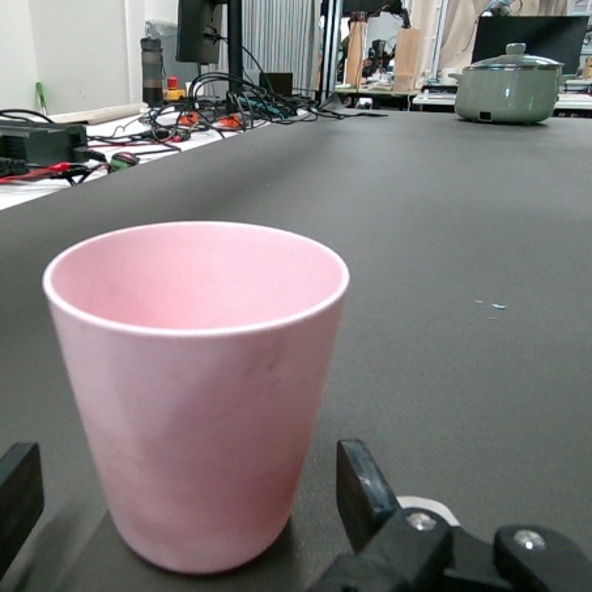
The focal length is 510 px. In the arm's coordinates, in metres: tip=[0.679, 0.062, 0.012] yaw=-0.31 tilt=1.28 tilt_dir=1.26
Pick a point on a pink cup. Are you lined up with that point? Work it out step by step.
Pink cup: at (203, 403)
Going straight down, the gripper lands at: (192, 493)
Gap right in the image ~ 0.007 m
Gap up in the image ~ -0.041 m, after correcting for the viewing angle (in raw pixels, the point is above the landing spot)
Image right, in the arm's axes = (cos(yaw), sin(yaw)) = (cos(-0.31), sin(-0.31)) = (0.952, -0.305)
Image up, in the arm's axes = (-sin(yaw), cos(yaw)) = (0.305, 0.952)
Move = gap right * image right + gap up * image up = 0.007 * (0.952, -0.305) + (-0.041) * (0.305, 0.952) = (-0.006, -0.041) m
New position = tip + move = (0.679, 0.062) + (-0.006, -0.041) = (0.673, 0.021) m
Distance to move = sqrt((-0.006)**2 + (-0.041)**2) = 0.041 m
Lined up (within 0.02 m)? 0.041 >= 0.02, so no
